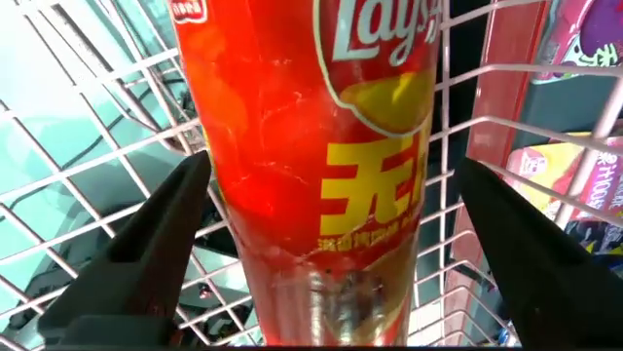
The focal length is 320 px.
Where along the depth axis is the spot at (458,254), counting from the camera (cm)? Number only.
40.2

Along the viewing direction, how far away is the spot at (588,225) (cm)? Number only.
36.8

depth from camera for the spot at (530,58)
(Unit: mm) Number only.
220

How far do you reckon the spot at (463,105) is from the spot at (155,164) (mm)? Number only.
719

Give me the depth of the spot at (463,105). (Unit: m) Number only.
0.284

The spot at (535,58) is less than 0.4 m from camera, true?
yep

